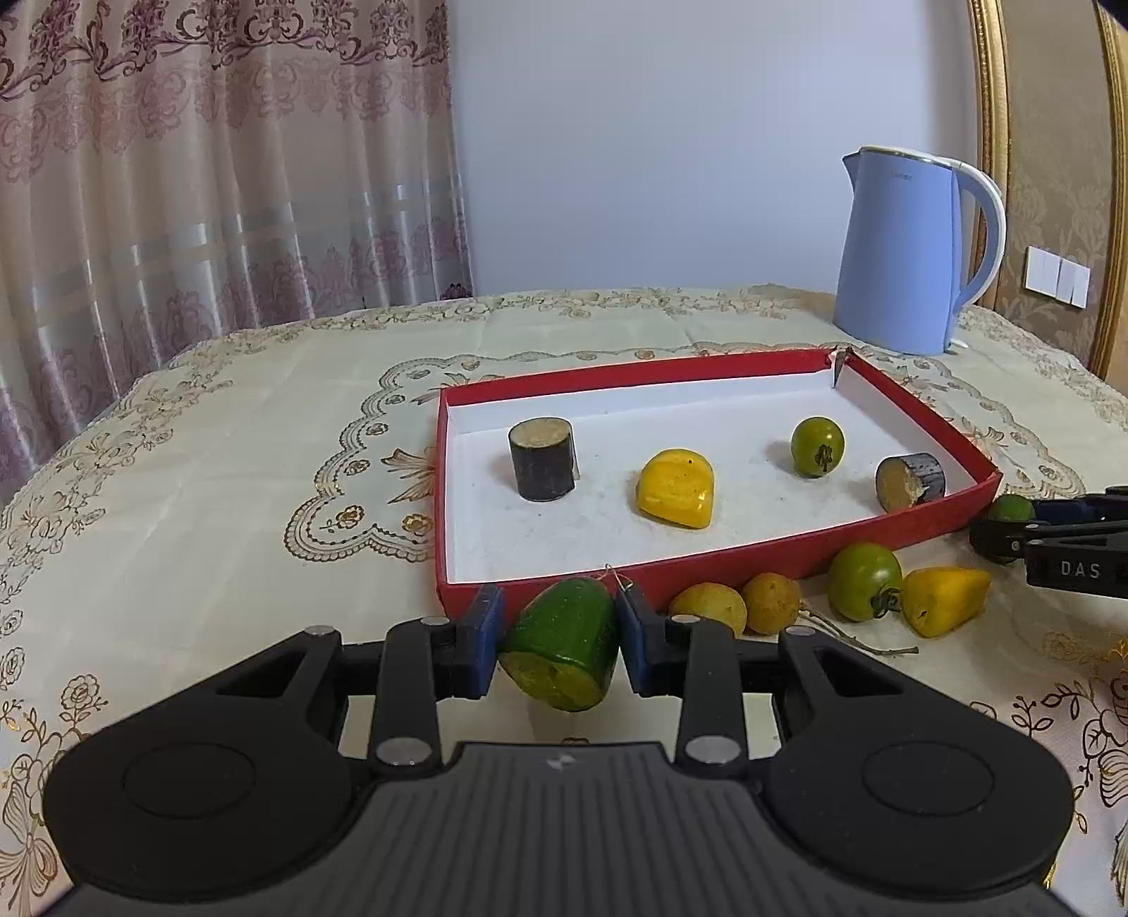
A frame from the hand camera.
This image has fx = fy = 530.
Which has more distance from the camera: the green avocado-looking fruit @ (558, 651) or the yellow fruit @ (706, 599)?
the yellow fruit
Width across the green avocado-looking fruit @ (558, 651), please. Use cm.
2.7 centimetres
